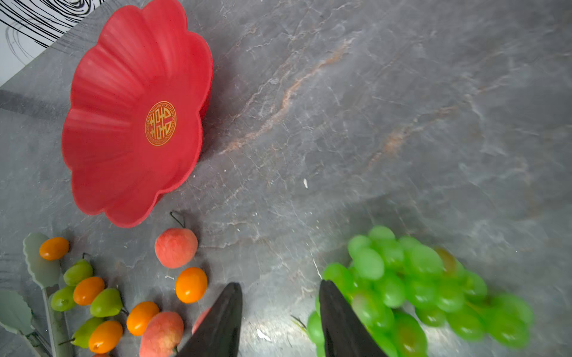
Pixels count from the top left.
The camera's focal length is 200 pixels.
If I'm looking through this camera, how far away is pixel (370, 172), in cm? 18.2 centimetres
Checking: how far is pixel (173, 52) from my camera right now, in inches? 10.2 inches
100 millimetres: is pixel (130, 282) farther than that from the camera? yes
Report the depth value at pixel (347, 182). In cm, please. 18.8 centimetres
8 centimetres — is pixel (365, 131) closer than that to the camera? no
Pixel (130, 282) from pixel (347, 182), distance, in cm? 31.4 centimetres
